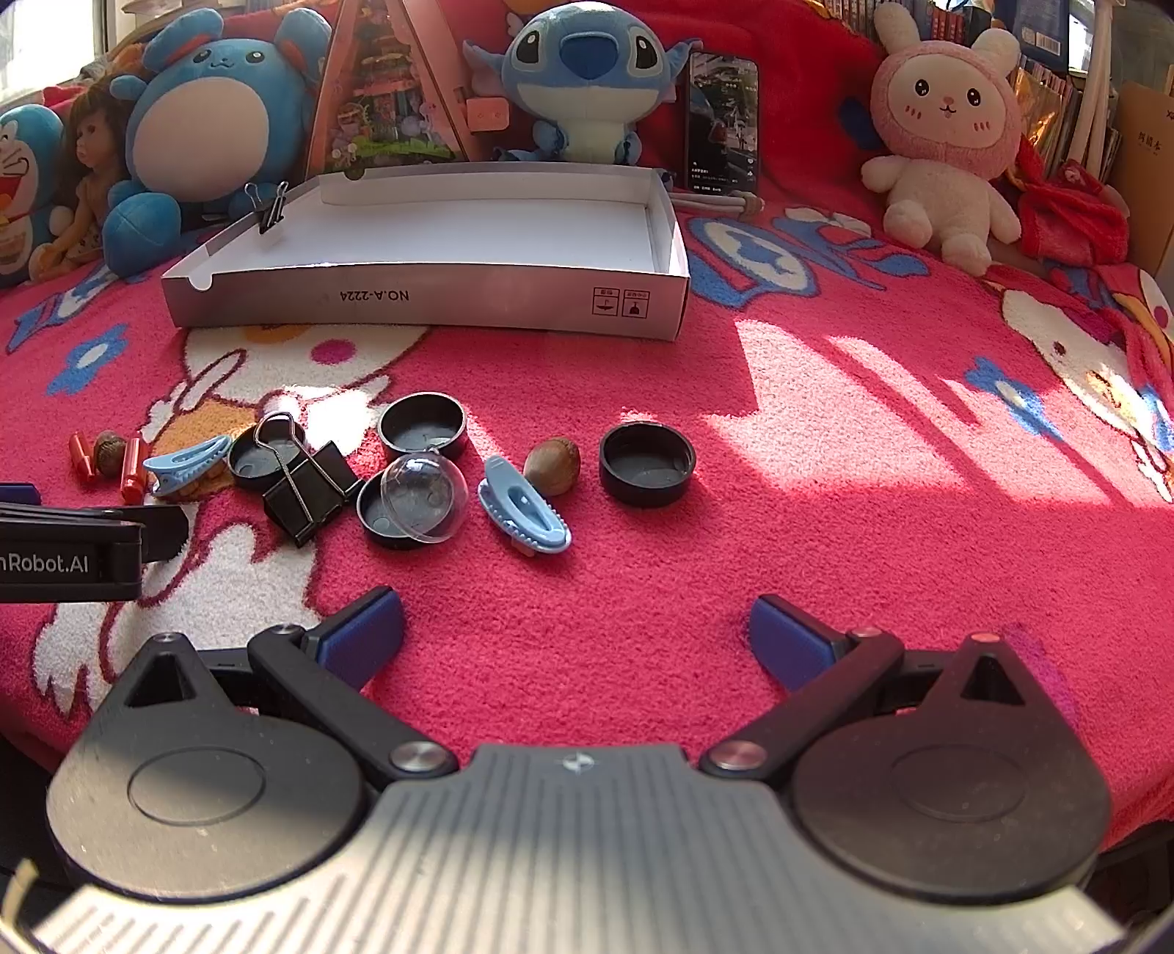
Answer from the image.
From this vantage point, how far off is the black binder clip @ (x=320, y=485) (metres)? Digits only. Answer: 0.174
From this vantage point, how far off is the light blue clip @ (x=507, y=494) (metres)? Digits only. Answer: 0.173
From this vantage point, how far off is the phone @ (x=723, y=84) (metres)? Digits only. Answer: 0.445
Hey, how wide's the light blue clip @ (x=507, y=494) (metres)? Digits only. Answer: 0.016
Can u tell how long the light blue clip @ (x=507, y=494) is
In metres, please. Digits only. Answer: 0.034
